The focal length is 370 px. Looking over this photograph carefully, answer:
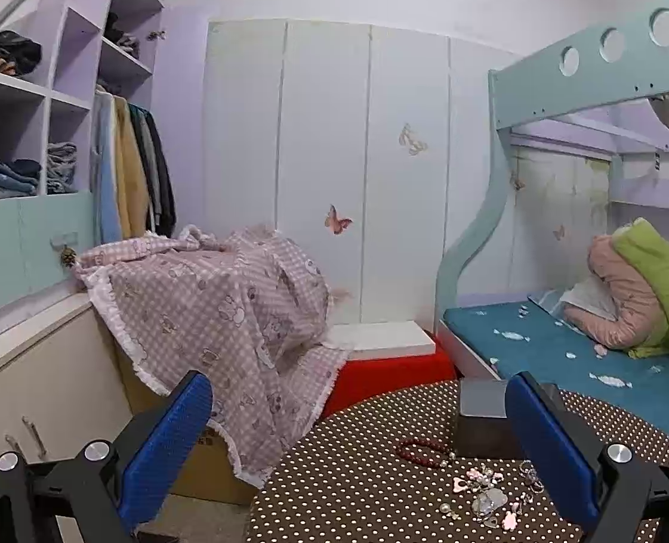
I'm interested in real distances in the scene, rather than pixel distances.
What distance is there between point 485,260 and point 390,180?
0.622 meters

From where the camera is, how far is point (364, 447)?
431 mm

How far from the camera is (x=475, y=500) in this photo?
31.2 cm

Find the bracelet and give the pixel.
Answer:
(423, 450)

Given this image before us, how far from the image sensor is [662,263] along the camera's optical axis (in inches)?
41.47

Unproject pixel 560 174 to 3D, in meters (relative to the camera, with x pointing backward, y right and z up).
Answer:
(-1.658, 1.208, 0.528)

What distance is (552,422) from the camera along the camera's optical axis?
74 mm

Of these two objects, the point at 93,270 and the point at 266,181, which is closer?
the point at 93,270

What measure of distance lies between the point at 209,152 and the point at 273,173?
305 millimetres

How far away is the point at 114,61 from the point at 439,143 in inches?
57.98

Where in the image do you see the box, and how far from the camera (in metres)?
(481, 416), 0.376 metres

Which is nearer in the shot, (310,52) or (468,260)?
(310,52)

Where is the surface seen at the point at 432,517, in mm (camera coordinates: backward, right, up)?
(-302, 95, -252)

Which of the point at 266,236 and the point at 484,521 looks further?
the point at 266,236

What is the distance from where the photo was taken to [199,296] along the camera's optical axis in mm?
878

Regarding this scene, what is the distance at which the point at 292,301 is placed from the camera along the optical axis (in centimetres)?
130.7

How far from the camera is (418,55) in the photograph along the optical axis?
149.2 centimetres

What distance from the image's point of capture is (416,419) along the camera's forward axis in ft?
1.585

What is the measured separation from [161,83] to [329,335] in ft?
4.450
